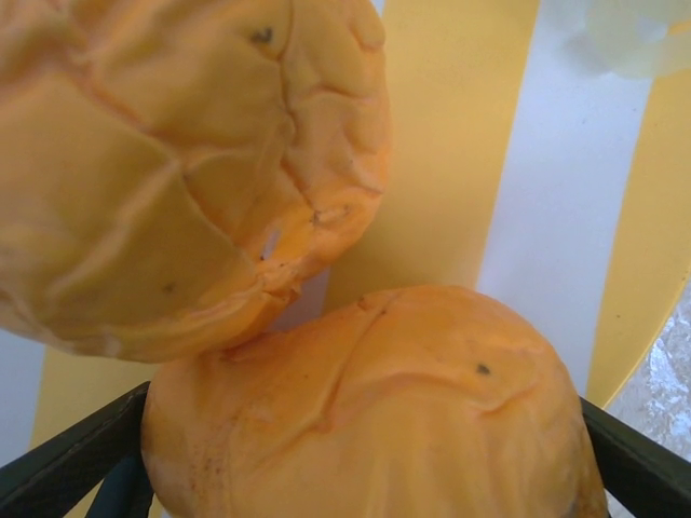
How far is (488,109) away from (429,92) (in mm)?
14

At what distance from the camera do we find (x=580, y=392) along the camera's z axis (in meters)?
0.10

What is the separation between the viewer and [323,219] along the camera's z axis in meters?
0.07

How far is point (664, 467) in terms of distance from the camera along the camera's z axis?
63 millimetres

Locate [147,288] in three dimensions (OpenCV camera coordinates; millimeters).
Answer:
(-24, 4, 51)

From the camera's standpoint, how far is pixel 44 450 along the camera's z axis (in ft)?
0.22

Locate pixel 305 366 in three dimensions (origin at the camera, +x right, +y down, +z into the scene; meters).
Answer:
(-0.006, 0.018, 0.068)

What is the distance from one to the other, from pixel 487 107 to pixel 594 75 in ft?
0.08

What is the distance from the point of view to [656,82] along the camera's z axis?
94 millimetres

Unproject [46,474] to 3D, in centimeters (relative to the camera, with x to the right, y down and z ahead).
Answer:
(-4.4, 3.2, 6.2)

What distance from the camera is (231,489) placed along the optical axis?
0.06 meters

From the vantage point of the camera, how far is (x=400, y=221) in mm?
97

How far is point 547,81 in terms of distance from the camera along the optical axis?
0.312ft

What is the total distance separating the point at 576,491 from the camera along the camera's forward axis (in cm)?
6.4

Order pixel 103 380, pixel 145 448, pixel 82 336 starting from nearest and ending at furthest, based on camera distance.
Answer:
pixel 82 336, pixel 145 448, pixel 103 380

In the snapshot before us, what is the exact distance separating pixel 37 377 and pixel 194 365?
0.05 meters

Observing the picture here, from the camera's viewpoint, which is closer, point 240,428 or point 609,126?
point 240,428

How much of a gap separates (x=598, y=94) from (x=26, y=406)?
15.2 centimetres

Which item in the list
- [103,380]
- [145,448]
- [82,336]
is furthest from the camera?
[103,380]

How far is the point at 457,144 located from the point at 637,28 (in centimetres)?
4.8

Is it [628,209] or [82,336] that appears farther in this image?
[628,209]

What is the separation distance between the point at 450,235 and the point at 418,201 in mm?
11

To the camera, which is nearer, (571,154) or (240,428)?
(240,428)
